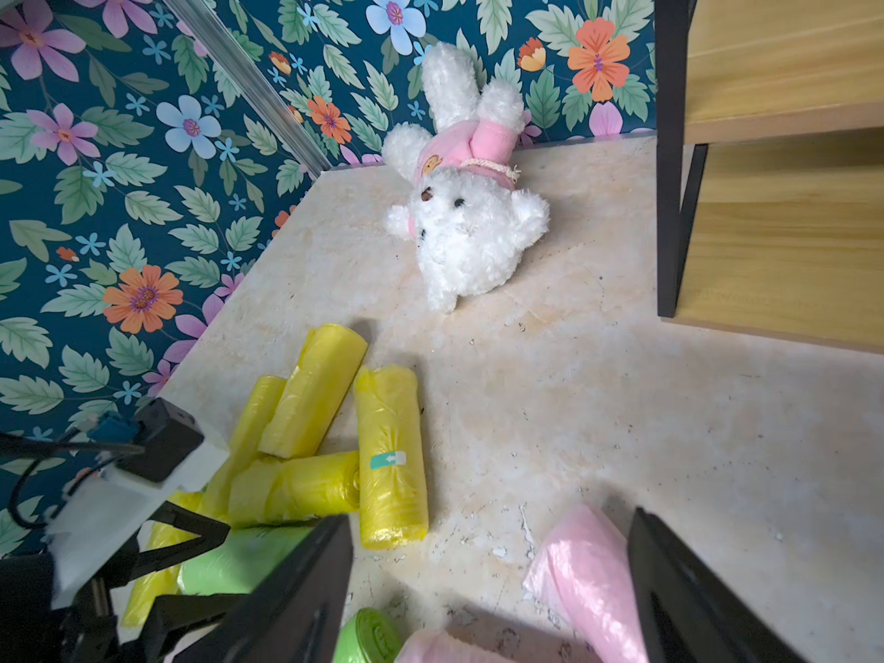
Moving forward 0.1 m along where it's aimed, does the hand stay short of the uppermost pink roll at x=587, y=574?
no
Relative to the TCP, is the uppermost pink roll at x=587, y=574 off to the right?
yes
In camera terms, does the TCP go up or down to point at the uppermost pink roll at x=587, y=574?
down
